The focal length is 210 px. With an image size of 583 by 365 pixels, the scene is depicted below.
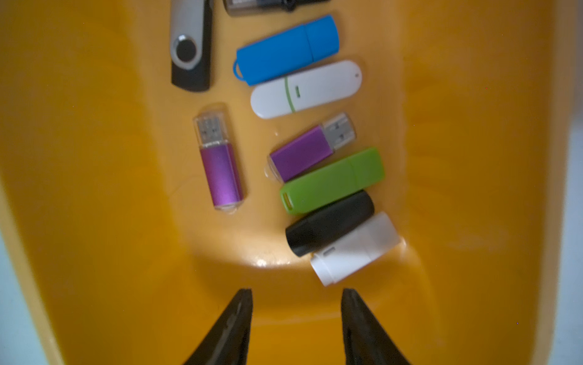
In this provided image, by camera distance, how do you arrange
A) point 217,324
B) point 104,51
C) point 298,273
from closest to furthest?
point 217,324 < point 104,51 < point 298,273

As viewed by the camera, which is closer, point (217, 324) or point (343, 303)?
point (217, 324)

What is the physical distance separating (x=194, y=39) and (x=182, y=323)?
138 mm

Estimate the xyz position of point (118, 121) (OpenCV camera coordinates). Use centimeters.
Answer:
(-8.2, -2.7, 9.8)

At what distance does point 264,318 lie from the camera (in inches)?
5.21

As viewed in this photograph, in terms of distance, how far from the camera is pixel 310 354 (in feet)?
0.386

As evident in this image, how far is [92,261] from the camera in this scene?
79 millimetres

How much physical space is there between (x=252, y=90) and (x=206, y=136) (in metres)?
0.034

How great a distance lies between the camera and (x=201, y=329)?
11.8 cm

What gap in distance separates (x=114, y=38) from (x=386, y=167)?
15.2 cm

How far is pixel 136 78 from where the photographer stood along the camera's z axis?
0.109 metres

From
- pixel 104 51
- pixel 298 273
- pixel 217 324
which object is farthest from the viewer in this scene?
pixel 298 273

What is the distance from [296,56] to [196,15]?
0.171 feet

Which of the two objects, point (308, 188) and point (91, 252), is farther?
point (308, 188)

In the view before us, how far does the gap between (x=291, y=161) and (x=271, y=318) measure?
0.094 metres

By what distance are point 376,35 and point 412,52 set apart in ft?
0.067

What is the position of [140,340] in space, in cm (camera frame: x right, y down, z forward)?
(-6.7, 6.5, 9.1)

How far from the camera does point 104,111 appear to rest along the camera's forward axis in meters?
0.092

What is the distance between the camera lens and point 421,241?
0.117 metres

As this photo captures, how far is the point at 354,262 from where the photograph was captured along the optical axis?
122mm

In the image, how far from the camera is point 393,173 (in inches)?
4.79

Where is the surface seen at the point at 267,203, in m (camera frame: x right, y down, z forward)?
(-0.014, 0.012, 0.125)
